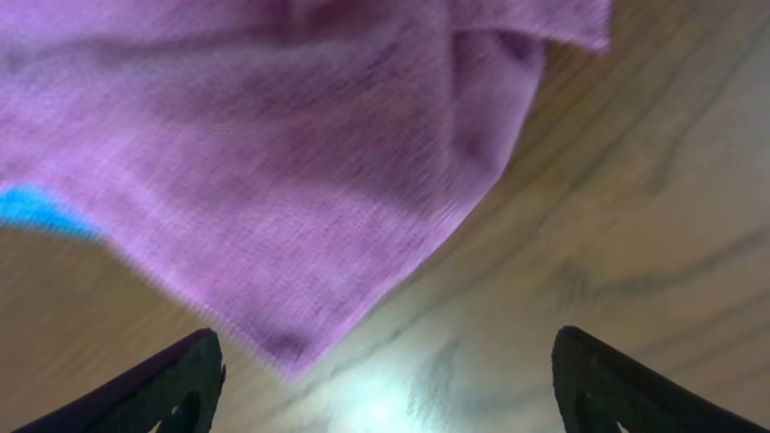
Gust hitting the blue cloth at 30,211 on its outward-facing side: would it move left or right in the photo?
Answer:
Right
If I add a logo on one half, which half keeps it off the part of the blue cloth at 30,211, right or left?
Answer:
Right
